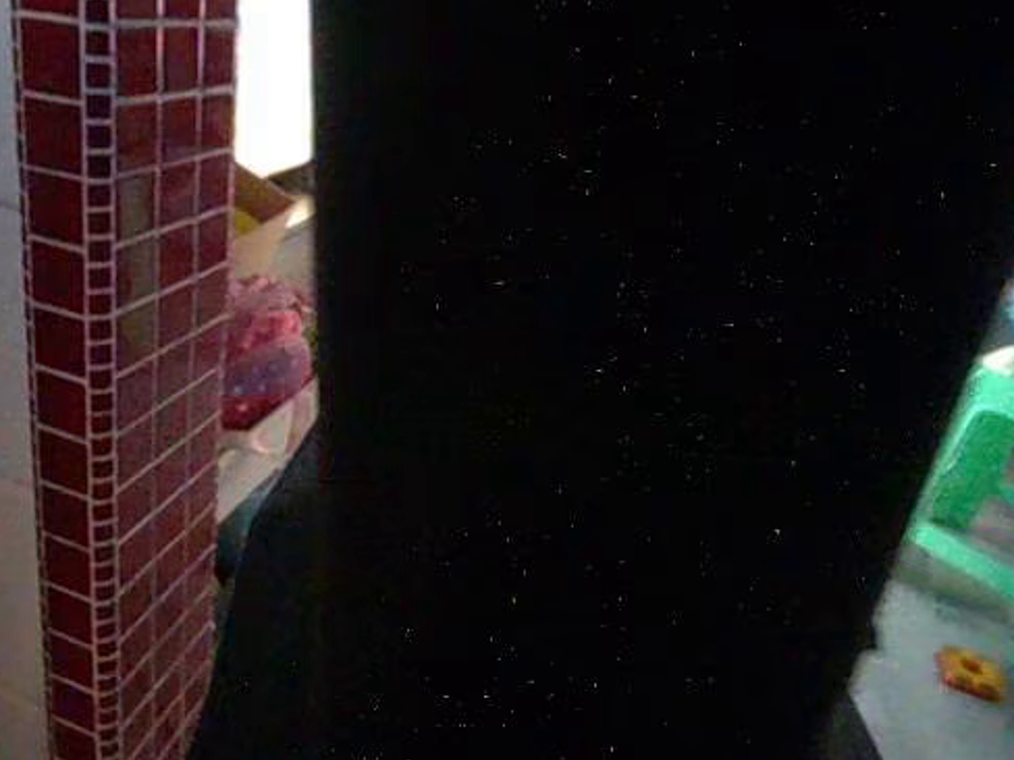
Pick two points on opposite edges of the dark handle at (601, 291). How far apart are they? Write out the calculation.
Actual span ≈ 4.2 cm
Edges: (318, 252), (979, 344)
Span in pixels = √((979 − 318)² + (344 − 252)²) = 667 px
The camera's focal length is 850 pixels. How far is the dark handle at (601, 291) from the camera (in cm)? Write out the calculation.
Depth = focal length × actual span / span in pixels = 850 × 4.2 / 667 = 5.4 cm
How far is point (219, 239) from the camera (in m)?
0.679
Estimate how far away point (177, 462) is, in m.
0.693
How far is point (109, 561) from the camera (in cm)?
63.7
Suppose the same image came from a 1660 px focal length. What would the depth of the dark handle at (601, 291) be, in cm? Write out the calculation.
Depth = focal length × actual span / span in pixels = 1660 × 4.2 / 667 = 10.5 cm
